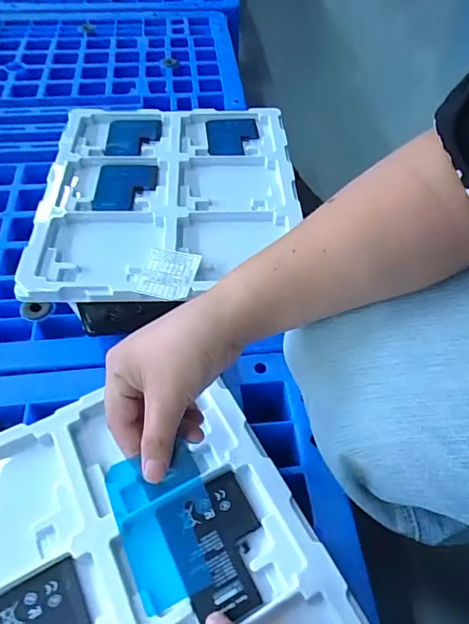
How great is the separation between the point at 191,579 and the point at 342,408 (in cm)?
16.0

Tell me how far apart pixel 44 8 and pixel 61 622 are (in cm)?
97.7

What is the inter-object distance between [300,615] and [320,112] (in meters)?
1.865

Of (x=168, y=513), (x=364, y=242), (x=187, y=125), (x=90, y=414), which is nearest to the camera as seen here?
(x=364, y=242)

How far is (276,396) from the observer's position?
426 mm

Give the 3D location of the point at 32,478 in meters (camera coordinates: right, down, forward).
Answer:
(-0.159, 0.131, 0.359)

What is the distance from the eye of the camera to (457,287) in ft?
0.996

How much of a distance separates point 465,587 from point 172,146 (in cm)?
56.8

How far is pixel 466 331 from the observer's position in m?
0.293

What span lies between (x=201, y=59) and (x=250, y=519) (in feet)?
2.432

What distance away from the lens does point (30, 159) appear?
60.7cm

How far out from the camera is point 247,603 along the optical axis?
0.311 m

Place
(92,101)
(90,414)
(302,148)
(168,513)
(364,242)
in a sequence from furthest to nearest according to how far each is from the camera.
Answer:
(302,148)
(92,101)
(90,414)
(168,513)
(364,242)

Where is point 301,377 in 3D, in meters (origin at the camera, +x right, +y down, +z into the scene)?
(0.050, 0.049, 0.342)

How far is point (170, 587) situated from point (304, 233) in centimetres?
25.7

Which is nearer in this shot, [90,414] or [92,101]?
[90,414]

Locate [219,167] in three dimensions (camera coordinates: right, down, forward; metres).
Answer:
(-0.018, -0.173, 0.545)

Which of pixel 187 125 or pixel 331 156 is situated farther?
pixel 331 156

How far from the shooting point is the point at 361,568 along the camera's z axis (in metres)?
0.332

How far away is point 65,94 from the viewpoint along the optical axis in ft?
2.335

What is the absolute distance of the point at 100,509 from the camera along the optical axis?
1.116 feet

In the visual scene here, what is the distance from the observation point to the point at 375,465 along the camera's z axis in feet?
1.050

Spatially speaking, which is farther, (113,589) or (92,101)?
(92,101)
